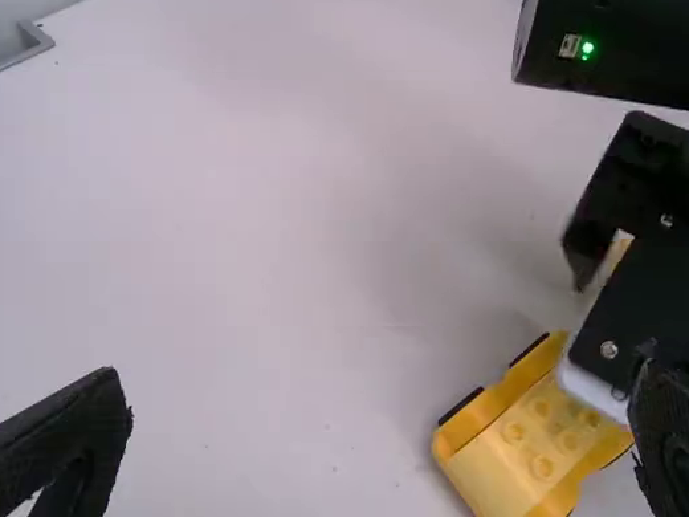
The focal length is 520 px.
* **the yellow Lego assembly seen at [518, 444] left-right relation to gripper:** right
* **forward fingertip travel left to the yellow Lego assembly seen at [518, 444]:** 7cm
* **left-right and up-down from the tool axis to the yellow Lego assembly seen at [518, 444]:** 6cm right, 11cm down
